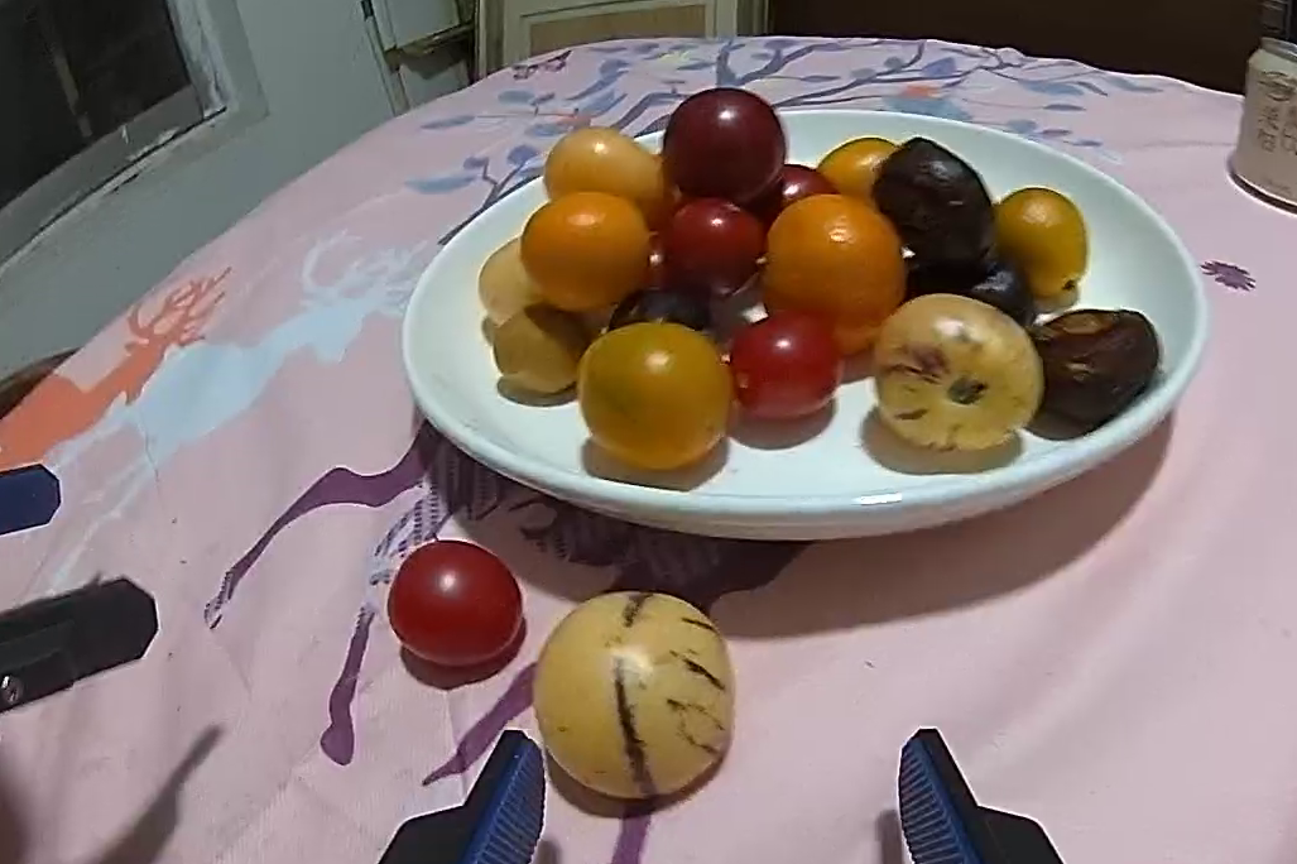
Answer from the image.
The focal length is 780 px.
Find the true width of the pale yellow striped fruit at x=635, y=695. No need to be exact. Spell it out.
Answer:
four centimetres
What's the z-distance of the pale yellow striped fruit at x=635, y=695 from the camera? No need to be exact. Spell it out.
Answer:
thirteen centimetres
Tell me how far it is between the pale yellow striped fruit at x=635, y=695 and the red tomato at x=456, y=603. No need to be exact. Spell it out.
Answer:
five centimetres
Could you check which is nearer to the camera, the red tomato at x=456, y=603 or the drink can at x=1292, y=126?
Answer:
the red tomato
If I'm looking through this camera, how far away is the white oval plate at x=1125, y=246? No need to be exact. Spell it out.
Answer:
twenty-three centimetres
